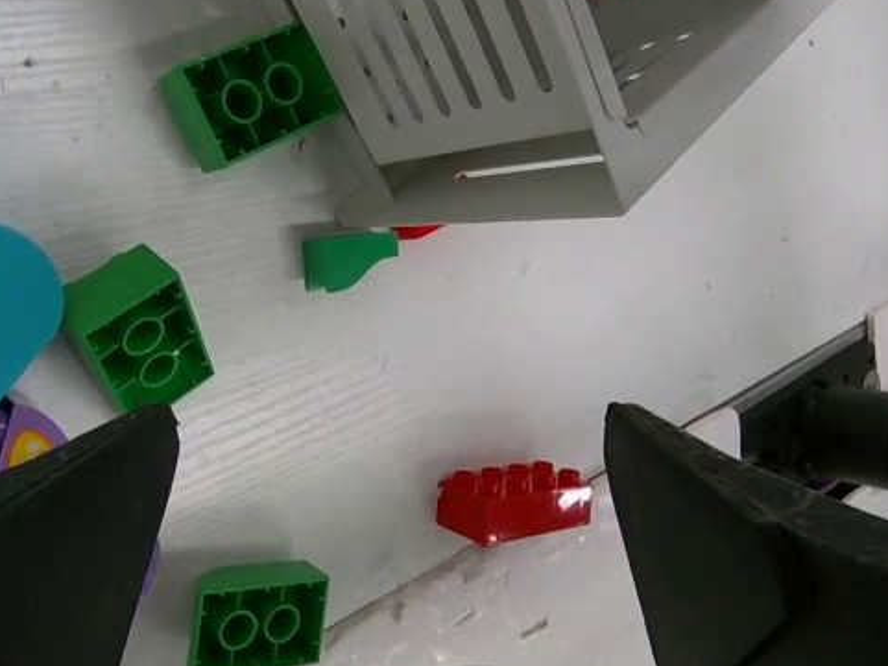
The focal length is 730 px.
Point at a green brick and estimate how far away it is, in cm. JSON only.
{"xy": [132, 329], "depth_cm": 20.3}
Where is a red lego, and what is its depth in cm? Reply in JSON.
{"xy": [521, 500], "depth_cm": 30.0}
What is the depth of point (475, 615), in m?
0.33
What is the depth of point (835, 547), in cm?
7.2
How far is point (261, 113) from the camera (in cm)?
23.5
